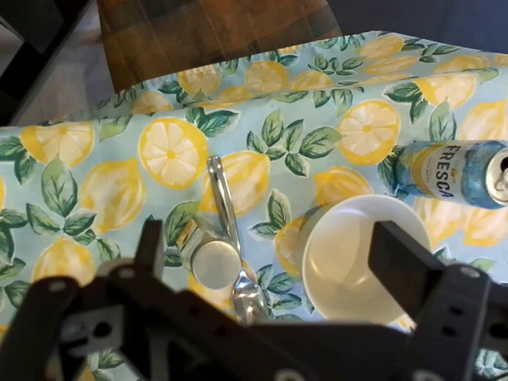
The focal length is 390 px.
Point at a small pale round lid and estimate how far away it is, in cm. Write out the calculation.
Position in the image: (215, 260)
Edge pixels: (194, 276), (238, 254)
Size in the image = sqrt((238 - 194)^2 + (276 - 254)^2) = 49 px
Real size ≈ 4.2 cm
Distance from the camera = focal length * real size / size in the image = 390 * 4.2 / 49 = 33.4 cm
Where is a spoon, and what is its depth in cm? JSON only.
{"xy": [250, 303], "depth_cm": 43.1}
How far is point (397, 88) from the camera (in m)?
0.455
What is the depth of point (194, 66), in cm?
69.9
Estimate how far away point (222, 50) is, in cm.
70.4
